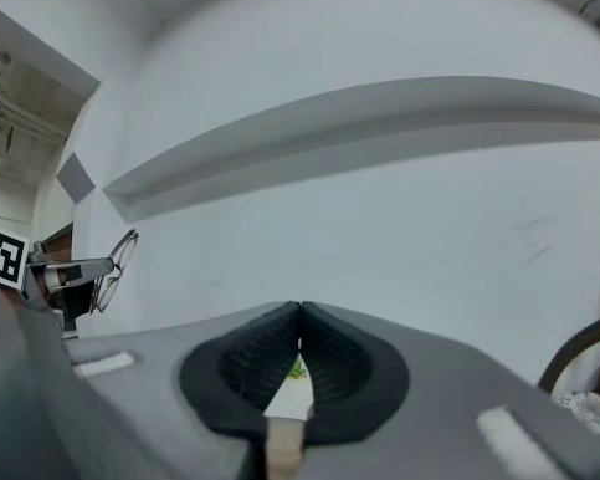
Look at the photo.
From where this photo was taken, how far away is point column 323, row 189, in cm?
Roughly 54.0 cm from the viewpoint.
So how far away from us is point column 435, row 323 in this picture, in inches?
It's about 17.7 in away.
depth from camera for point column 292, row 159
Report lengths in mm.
Around 567 mm.
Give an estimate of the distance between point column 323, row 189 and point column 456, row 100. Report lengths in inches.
That's roughly 21.0 in.
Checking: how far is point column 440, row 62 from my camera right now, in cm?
Around 29.9 cm.
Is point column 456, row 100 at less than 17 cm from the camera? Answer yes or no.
No.
